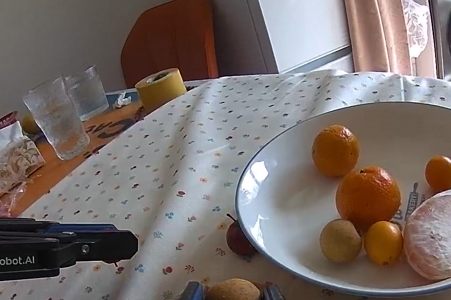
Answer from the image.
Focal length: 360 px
The small tan fruit at x=341, y=242 vs the peeled pomelo wedge: smaller in real life is the small tan fruit.
Since the peeled pomelo wedge won't move, the white oval plate at x=285, y=202 must go to the right in the image to meet it.
Taking the peeled pomelo wedge as reference, the small tan fruit at x=341, y=242 appears on the left side in the photo.
